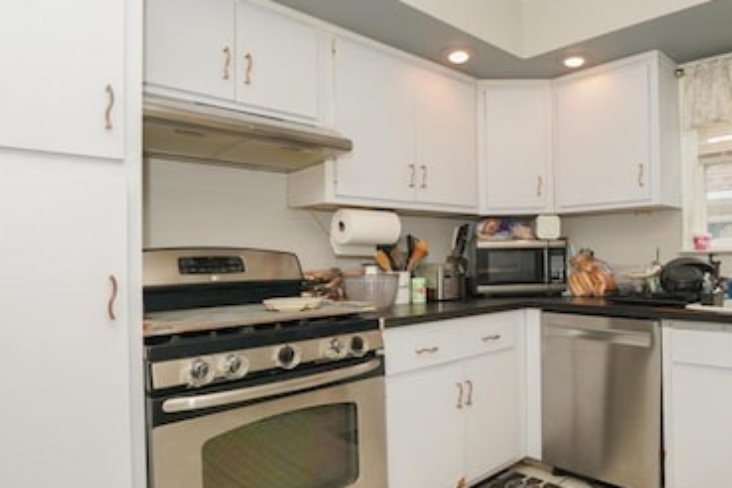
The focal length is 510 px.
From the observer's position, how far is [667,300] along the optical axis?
7.25 ft

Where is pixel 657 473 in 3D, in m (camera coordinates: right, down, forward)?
(1.28, 1.01, 1.99)

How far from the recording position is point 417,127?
2.67 metres

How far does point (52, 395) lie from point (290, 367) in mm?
595

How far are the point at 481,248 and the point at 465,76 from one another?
1.02 meters

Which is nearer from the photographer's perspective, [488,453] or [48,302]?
[48,302]

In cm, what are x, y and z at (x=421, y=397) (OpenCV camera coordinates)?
(25, 65, 212)

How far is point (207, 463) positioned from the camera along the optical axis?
63.1 inches

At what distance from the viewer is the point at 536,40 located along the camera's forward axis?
2.58 m

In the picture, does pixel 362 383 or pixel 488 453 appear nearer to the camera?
pixel 362 383

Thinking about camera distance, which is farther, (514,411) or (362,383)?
(514,411)

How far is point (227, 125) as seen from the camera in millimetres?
1834

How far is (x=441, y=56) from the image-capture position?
2.68m

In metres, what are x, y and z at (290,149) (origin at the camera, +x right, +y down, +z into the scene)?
(-0.28, -0.38, 2.18)

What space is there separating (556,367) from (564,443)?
0.37 metres

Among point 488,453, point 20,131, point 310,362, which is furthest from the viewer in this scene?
point 488,453

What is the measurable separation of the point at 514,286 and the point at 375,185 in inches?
38.7

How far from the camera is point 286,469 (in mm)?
1744

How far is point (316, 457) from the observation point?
1806 mm

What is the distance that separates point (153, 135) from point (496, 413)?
1873mm

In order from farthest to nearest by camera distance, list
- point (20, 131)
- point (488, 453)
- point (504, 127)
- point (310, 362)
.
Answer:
point (504, 127)
point (488, 453)
point (310, 362)
point (20, 131)

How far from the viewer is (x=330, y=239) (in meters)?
2.70

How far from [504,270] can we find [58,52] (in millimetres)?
2112
